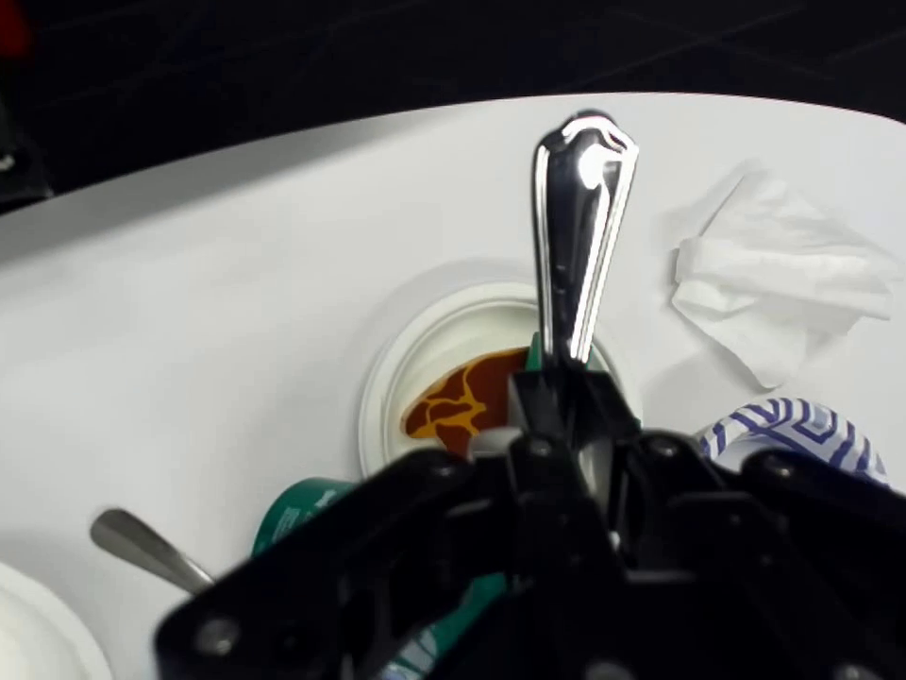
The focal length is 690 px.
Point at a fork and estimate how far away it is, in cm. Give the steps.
Position in the image: (586, 223)
Edge pixels: (541, 336), (597, 110)
Apparent span = √((597 − 541)² + (336 − 110)²) = 233 px
Real span ≈ 5.3 cm
Depth = focal length × real span ÷ apparent span = 690 × 5.3 ÷ 233 = 15.7 cm
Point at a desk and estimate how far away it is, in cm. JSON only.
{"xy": [200, 313], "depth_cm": 33.0}
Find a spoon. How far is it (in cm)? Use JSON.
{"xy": [149, 550], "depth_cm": 31.6}
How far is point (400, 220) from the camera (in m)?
0.36
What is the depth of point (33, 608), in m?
0.28
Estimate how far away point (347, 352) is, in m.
0.35
